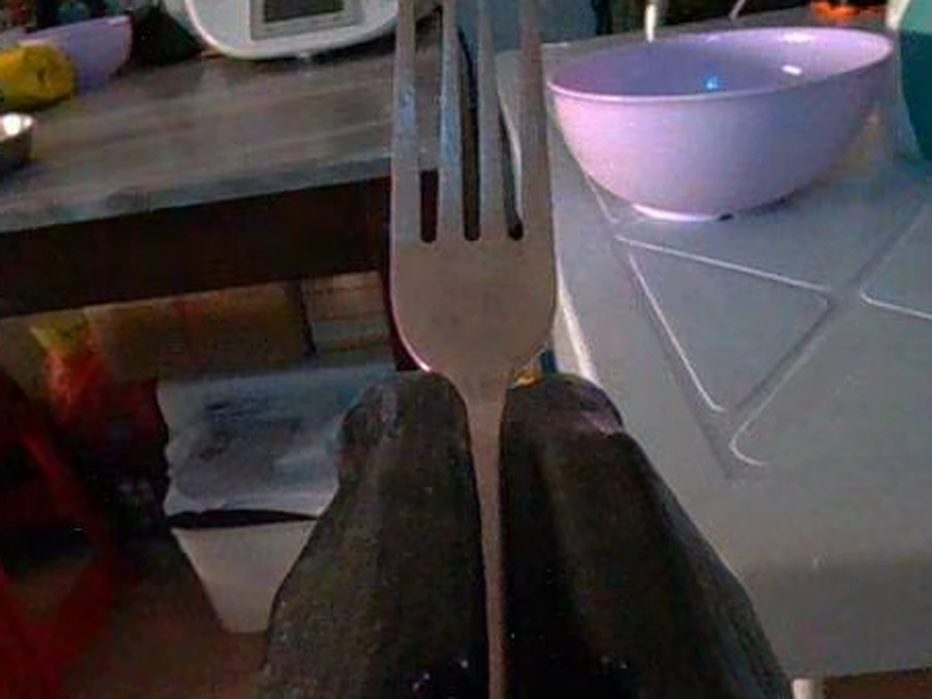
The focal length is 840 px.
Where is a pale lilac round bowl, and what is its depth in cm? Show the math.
Pixel: (721, 112)
Opposite edges: (561, 132), (869, 114)
Size in pixels = sqrt((869 - 561)^2 + (132 - 114)^2) = 309 px
Physical size ≈ 11.9 cm
Distance = focal length * physical size / size in pixels = 840 * 11.9 / 309 = 32.3 cm
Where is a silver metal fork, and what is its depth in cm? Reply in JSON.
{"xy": [476, 307], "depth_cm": 11.0}
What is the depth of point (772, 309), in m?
0.294
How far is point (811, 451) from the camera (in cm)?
22.5
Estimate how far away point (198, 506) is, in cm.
102.1
